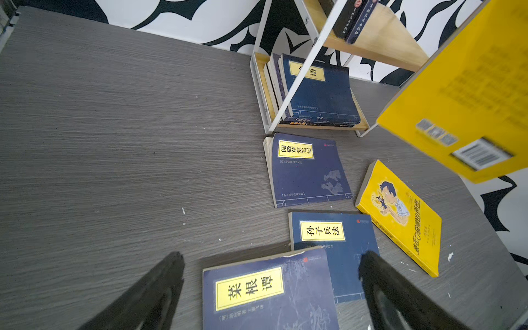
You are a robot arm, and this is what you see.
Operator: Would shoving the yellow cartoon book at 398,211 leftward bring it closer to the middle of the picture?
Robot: yes
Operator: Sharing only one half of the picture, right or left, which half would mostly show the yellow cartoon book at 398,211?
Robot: right
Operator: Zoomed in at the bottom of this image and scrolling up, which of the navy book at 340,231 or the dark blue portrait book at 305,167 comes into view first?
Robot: the navy book
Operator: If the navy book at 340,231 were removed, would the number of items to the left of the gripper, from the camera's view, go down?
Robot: no
